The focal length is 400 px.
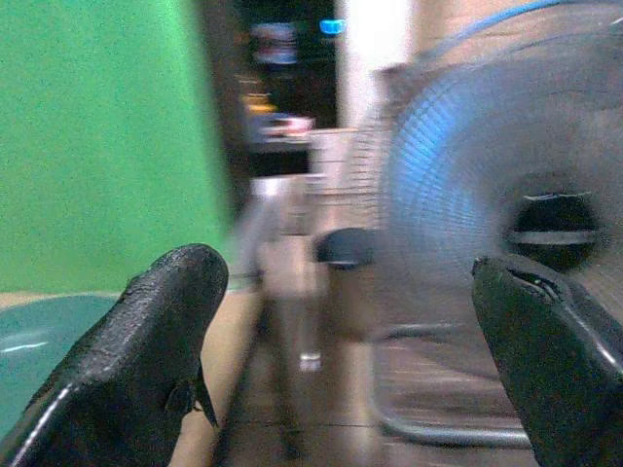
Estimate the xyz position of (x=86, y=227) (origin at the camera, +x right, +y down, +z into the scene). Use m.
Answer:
(-0.210, -0.007, 0.361)

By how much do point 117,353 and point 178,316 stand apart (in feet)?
0.048

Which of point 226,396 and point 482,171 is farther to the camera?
point 482,171

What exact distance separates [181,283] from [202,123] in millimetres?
256

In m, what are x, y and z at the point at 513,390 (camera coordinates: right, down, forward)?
(0.042, 0.033, 0.082)

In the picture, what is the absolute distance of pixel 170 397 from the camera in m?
0.070

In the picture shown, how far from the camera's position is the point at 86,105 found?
312mm

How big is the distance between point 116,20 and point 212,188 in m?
0.138

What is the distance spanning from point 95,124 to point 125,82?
0.148 feet

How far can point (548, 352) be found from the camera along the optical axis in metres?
0.072

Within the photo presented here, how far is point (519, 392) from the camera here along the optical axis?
80 mm

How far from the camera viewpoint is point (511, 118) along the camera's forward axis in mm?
406

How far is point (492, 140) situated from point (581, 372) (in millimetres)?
398

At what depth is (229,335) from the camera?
0.310 metres

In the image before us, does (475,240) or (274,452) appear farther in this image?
(274,452)

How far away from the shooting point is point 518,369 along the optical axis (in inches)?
3.17

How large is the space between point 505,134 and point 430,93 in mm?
91

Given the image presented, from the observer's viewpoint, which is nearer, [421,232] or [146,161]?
[146,161]

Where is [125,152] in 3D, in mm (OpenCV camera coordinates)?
(-157, -68, 325)

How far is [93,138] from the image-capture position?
12.72 inches

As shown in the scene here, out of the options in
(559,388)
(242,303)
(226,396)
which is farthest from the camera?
(242,303)

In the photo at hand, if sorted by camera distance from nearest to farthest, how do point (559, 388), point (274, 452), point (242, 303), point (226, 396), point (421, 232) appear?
point (559, 388)
point (226, 396)
point (242, 303)
point (421, 232)
point (274, 452)

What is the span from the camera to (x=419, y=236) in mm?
467
